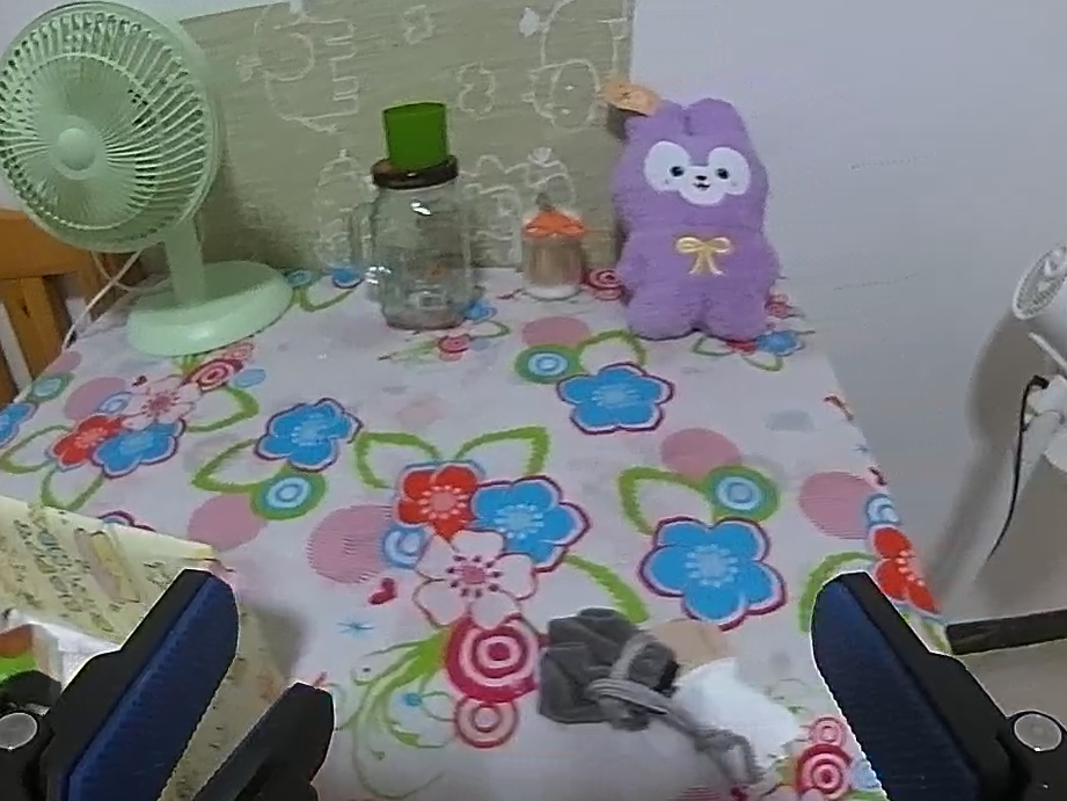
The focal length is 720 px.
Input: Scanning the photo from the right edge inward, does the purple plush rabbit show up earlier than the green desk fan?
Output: Yes
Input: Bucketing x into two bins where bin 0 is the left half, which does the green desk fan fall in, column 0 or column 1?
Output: Column 0
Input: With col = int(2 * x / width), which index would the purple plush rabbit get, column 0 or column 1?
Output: Column 1
